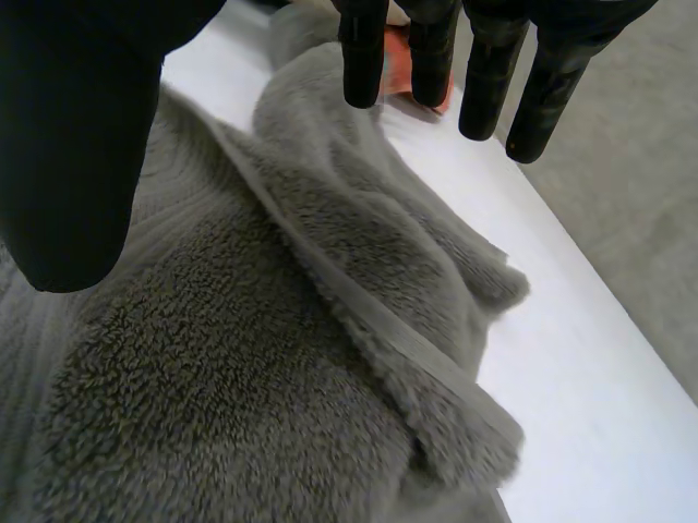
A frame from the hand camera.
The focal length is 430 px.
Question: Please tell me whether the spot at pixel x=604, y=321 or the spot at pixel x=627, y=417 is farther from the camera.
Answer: spot at pixel x=604, y=321

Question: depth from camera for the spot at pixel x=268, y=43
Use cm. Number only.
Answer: 39.6

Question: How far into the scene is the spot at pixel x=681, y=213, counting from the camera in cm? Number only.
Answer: 58.9

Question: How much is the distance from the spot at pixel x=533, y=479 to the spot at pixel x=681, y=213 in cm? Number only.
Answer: 52.2

